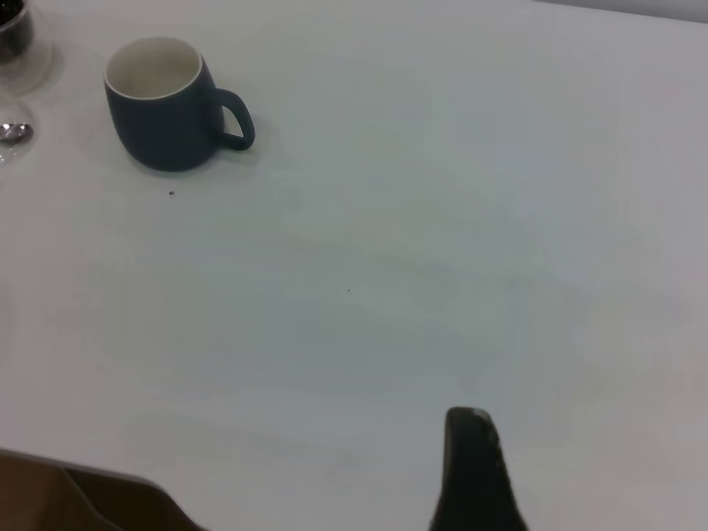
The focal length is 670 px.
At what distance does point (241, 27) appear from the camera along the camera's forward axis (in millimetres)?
716

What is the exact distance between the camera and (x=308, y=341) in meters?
0.518

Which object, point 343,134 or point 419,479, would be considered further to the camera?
point 343,134

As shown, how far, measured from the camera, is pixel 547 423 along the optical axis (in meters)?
0.482

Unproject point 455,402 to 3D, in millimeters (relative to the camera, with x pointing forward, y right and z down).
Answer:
(491, 78, 96)

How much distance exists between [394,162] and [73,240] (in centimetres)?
28.6

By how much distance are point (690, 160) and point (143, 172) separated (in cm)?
49.3

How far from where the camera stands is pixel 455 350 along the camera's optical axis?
513 millimetres

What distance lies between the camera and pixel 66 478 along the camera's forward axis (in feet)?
1.558

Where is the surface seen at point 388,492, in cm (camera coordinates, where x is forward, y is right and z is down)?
(45.7, 2.8, 15.0)

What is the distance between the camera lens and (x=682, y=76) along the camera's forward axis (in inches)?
26.35

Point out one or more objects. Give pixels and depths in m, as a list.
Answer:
- grey cup (167,104): 0.537 m

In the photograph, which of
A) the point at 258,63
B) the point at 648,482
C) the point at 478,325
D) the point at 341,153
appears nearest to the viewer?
the point at 648,482

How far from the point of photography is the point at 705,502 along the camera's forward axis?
1.482 ft

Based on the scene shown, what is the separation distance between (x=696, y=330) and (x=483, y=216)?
0.610 feet

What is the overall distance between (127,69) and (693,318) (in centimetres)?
49.6

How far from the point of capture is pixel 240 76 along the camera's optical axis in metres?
0.675

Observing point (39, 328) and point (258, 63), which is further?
point (258, 63)
